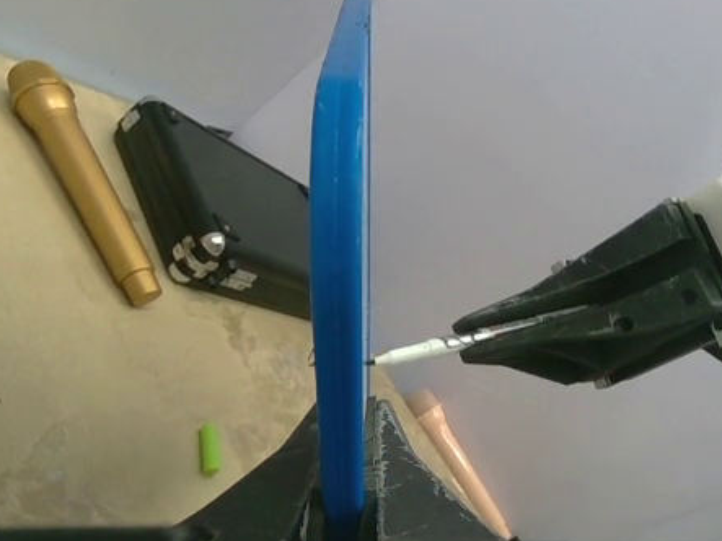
camera depth of the point at (43, 197): 519mm
nearer item, the point at (150, 26) vs the point at (100, 439): The point at (100, 439)
closest between the point at (535, 109) and the point at (82, 139): The point at (82, 139)
depth to the point at (545, 18): 856mm
the point at (180, 178) camera range: 608mm
straight-line distance the point at (82, 139) to the point at (43, 197): 65mm
